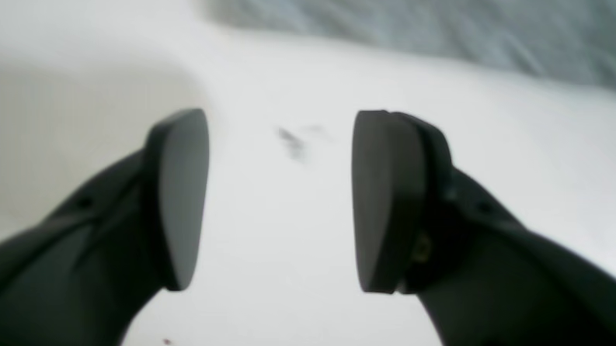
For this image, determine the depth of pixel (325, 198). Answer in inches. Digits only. 6.8
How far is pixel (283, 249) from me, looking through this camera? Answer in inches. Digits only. 6.8
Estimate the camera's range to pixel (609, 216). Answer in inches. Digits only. 6.8
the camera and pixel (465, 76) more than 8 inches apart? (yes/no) No
